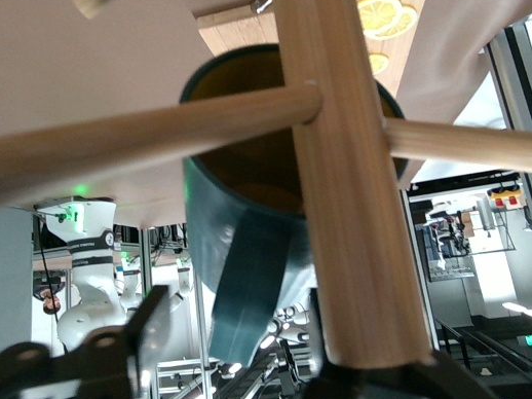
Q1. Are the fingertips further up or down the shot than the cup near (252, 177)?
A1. down

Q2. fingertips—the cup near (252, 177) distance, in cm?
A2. about 5.9 cm

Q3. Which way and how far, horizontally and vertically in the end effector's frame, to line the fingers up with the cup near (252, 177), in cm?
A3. 0.5 cm right / 5.9 cm up

